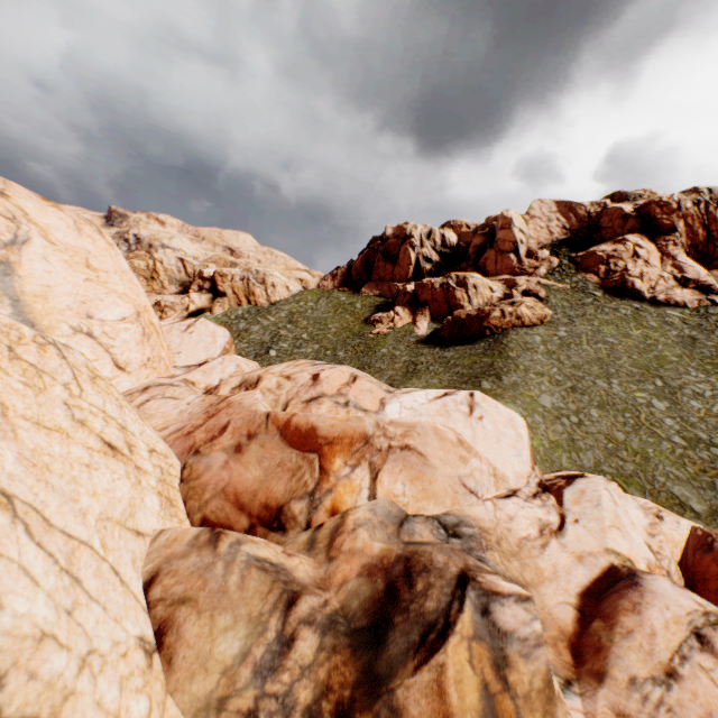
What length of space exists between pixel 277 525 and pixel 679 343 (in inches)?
1713

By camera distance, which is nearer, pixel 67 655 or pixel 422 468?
pixel 67 655

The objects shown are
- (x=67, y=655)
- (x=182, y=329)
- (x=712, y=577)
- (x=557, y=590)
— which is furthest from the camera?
(x=182, y=329)

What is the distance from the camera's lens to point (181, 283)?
58.8m

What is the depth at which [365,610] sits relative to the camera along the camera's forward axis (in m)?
5.41

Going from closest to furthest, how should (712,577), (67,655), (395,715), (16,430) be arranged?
(67,655) < (395,715) < (16,430) < (712,577)

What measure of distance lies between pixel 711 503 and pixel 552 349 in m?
16.0

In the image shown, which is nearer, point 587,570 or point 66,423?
point 66,423

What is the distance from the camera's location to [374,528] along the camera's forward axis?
717 cm

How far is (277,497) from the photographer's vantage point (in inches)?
308

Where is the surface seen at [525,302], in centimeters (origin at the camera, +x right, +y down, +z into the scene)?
(1747, -594, 3766)

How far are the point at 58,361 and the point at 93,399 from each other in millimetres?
1000

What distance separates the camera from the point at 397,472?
855 centimetres

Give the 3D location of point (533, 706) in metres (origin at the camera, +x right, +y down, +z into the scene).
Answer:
(2.11, 4.20, 4.34)

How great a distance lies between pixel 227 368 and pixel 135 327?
4.10 m

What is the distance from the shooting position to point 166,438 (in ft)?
34.5

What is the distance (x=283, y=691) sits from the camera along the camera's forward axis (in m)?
4.79

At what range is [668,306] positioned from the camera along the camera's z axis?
134ft

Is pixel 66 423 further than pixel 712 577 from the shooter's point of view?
No

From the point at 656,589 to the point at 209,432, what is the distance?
10.4m

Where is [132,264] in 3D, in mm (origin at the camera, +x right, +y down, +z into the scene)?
(-34987, -14672, 55562)

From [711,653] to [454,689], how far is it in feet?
14.4

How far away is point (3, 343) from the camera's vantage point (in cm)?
617
